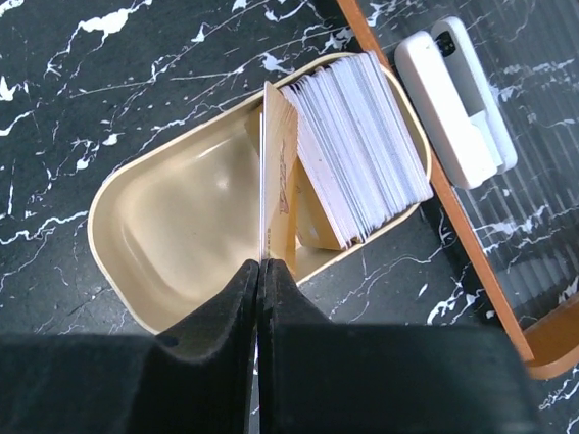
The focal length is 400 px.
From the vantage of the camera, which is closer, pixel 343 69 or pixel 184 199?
pixel 343 69

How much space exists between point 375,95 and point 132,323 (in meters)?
0.195

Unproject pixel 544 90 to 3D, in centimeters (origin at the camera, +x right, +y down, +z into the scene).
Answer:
(18.7, -9.3, 29.6)

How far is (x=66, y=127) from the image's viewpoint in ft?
0.761

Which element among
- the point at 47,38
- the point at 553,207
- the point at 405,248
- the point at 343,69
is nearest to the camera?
the point at 343,69

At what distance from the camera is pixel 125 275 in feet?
0.707

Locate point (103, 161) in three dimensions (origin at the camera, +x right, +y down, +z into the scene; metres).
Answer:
(-0.111, -0.033, 0.237)

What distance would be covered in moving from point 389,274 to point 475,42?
173 millimetres

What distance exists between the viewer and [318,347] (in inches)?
1.30

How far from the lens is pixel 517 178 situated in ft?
0.969

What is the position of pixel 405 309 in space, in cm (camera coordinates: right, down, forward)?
(8.2, 6.5, 28.3)

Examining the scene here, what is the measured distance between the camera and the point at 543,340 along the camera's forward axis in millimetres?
284

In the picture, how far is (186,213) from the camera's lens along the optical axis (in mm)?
244

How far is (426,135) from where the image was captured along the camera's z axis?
0.886ft

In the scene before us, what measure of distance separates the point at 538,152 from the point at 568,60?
0.071 m

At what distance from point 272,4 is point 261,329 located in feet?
0.762

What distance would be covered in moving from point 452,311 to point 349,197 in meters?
0.143

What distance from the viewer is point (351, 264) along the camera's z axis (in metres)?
0.273

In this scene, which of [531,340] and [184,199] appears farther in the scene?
[531,340]

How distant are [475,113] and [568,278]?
0.517 feet

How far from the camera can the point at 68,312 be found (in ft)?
0.778

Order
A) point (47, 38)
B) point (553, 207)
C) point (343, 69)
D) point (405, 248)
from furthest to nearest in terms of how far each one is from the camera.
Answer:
point (553, 207)
point (405, 248)
point (47, 38)
point (343, 69)

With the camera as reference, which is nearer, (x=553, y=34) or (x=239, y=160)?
(x=239, y=160)
